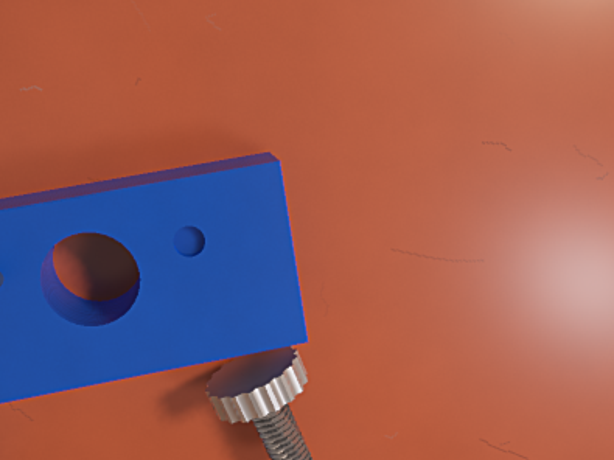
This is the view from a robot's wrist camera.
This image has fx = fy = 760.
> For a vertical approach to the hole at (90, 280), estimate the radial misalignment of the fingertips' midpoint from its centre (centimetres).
5 cm.
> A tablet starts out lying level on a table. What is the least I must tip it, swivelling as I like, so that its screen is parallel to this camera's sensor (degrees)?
15°.
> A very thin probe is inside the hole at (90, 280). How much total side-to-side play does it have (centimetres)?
3 cm.
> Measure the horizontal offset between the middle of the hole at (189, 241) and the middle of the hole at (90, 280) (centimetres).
4 cm.
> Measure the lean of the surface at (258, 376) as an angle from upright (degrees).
0°.
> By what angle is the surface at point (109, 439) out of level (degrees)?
0°.
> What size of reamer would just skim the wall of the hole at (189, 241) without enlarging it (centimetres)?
1 cm.
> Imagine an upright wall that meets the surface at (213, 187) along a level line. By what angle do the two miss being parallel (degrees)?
90°.
